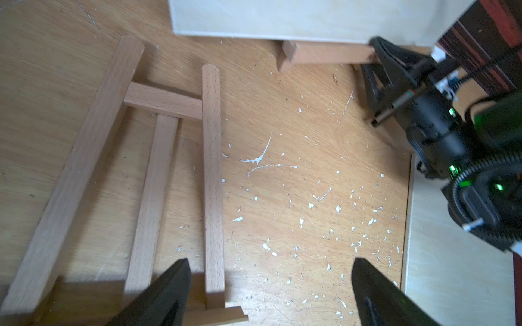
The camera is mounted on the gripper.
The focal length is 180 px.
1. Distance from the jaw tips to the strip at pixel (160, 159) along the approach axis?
98 millimeters
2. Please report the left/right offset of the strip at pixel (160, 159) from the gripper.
left by 103 millimeters
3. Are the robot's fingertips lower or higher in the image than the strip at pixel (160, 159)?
lower
